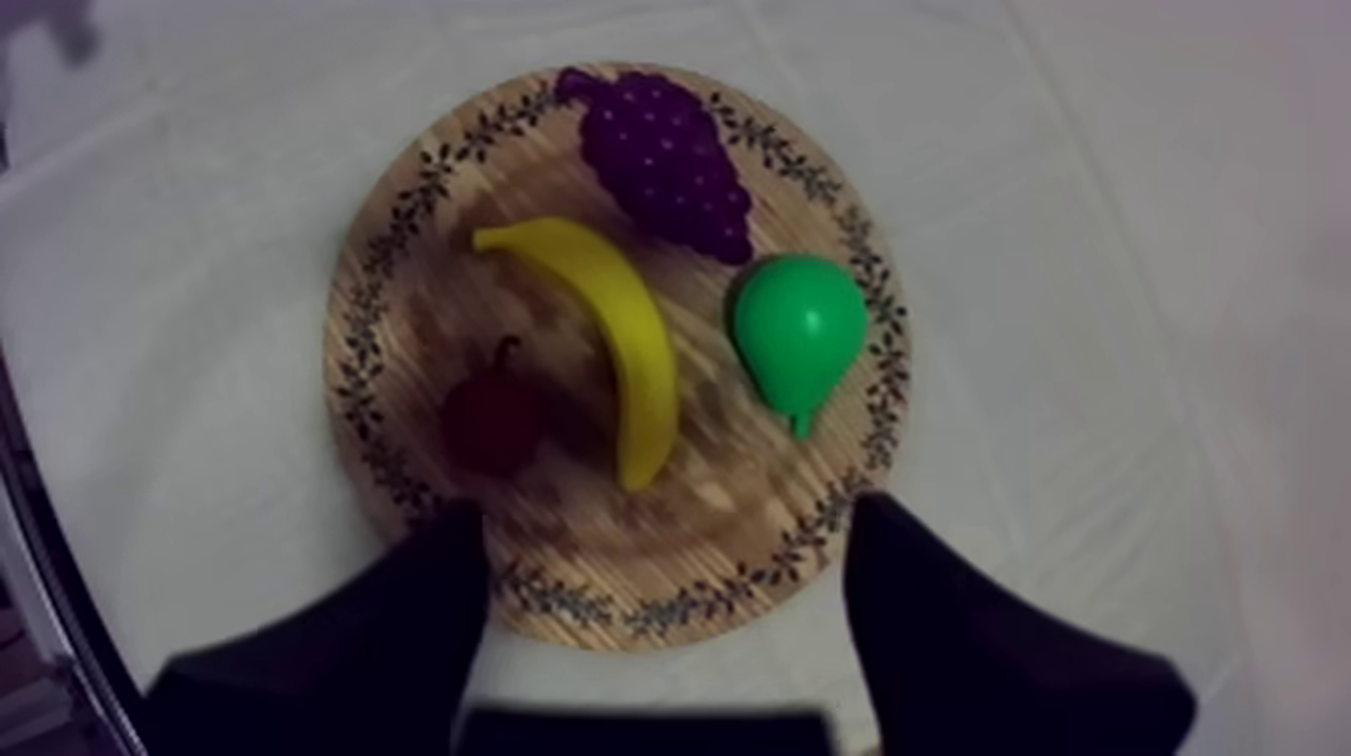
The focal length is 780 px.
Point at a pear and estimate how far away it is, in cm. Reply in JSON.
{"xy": [799, 326], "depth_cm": 36.0}
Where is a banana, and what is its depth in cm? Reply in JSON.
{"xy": [638, 352], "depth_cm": 35.9}
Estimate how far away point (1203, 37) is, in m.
0.38
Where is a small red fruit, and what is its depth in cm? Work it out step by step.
Pixel: (493, 419)
Edges: (454, 462), (532, 384)
Span in pixels = √((532 − 454)² + (462 − 384)²) = 110 px
Actual span ≈ 5.1 cm
Depth = focal length × actual span ÷ span in pixels = 780 × 5.1 ÷ 110 = 36.2 cm
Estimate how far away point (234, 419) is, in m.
0.34
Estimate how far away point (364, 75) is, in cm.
36.5
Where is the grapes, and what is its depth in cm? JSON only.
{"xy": [664, 151], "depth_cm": 35.2}
